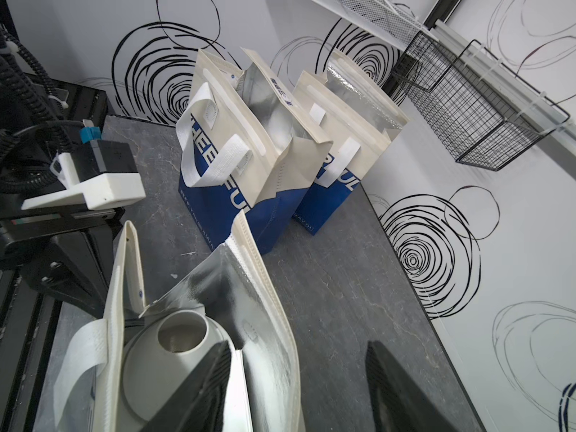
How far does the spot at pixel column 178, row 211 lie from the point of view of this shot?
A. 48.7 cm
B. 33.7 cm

A.

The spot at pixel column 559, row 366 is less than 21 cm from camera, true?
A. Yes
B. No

B.

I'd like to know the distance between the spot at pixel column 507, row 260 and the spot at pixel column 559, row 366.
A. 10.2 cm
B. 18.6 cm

B.

